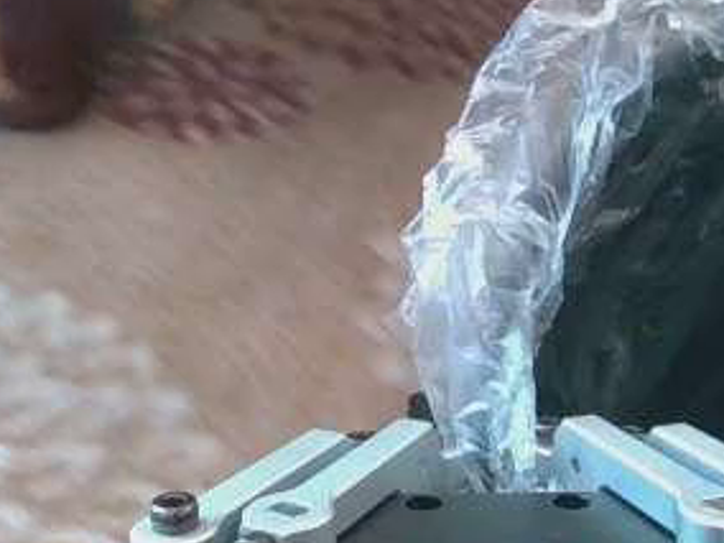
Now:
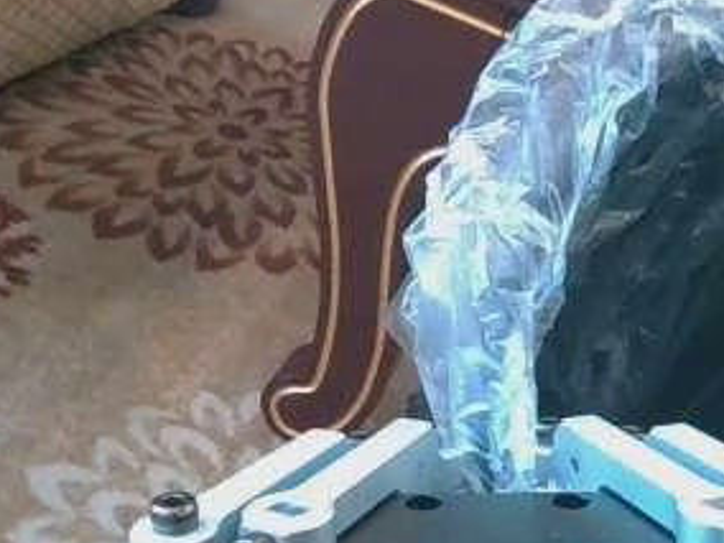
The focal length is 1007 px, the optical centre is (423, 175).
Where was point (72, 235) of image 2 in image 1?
[331, 69]
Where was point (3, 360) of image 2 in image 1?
[313, 166]
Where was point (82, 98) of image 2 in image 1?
out of view
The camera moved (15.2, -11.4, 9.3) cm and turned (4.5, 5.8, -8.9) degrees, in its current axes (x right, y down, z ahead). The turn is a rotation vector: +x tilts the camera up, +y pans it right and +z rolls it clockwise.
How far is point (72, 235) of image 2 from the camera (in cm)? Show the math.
In image 1: (331, 69)
Lens distortion: small
With the camera's turn undone = (331, 69) rotated by (-4.5, -5.8, 8.9) degrees = (240, 126)
Parallax in x = 240 − 72 = 168 px
Pixels from centre = 240 − 423 = -183 px
Depth = (focal length × move right − pixels from centre × move ahead) / parallax = (1007 × 15.2 − (-183) × 9.3) / 168 = (15306.4 − (-1701.9)) / 168 = 17008.3 / 168 = 101.2 cm
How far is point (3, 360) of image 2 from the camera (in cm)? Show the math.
In image 1: (313, 166)
Lens distortion: small
With the camera's turn undone = (313, 166) rotated by (-4.5, -5.8, 8.9) degrees = (205, 220)
Parallax in x = 205 − 3 = 202 px
Pixels from centre = 205 − 423 = -218 px
Depth = (focal length × move right − pixels from centre × move ahead) / parallax = (1007 × 15.2 − (-218) × 9.3) / 202 = (15306.4 − (-2027.4)) / 202 = 17333.8 / 202 = 85.8 cm
